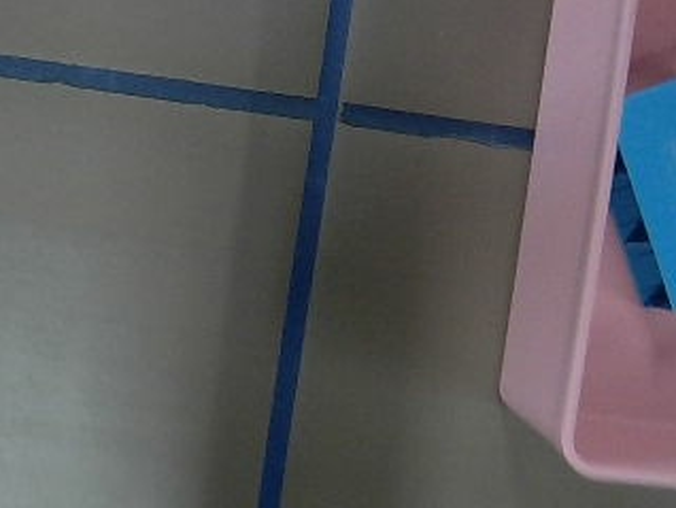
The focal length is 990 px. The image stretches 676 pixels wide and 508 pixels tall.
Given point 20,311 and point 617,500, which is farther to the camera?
point 617,500

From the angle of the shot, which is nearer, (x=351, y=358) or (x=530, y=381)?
(x=530, y=381)

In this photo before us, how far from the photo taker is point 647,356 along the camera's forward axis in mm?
475

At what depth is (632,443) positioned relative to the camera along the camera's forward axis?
0.424 metres

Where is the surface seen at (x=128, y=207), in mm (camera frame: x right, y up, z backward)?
(-95, 21, -441)

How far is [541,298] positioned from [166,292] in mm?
162

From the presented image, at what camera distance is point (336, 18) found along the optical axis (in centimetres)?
45.5

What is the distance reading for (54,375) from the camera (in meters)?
0.437

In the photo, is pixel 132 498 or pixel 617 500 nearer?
pixel 132 498

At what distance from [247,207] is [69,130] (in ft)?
0.288

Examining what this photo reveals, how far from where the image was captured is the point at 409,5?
18.08 inches

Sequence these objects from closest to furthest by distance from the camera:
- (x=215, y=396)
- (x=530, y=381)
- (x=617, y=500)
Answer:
(x=530, y=381), (x=215, y=396), (x=617, y=500)

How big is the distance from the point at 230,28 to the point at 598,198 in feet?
0.595

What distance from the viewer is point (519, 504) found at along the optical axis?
1.541ft

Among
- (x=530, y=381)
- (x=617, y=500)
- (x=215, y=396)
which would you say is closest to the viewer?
(x=530, y=381)

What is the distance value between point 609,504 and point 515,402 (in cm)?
8.3

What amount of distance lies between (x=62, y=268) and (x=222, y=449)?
0.364ft

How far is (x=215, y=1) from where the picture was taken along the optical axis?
1.464 feet

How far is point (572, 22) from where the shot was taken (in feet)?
1.426

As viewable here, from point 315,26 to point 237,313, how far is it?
0.441 ft

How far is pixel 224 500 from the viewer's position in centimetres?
44.9

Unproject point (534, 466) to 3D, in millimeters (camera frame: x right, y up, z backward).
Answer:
(91, -99, -471)

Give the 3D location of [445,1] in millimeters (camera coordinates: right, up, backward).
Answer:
(47, 114, -462)
